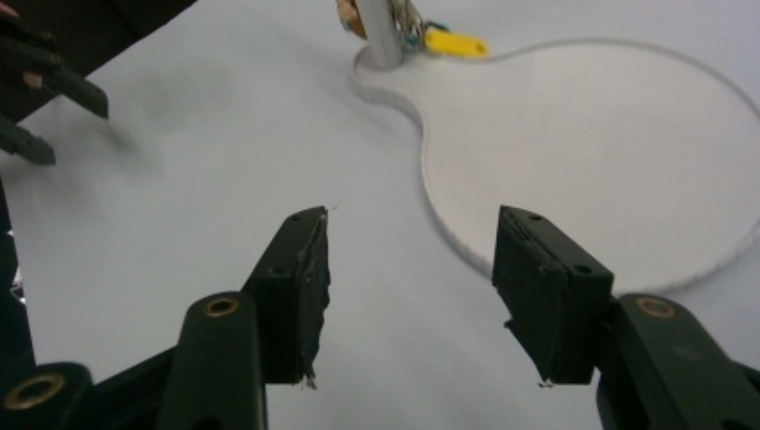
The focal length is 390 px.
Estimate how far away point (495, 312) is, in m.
0.19
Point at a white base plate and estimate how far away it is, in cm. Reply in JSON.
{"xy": [610, 169], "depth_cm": 19.9}
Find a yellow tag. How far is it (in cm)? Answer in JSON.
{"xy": [456, 43], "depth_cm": 27.1}
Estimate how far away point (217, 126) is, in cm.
32.1
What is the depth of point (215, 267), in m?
0.25
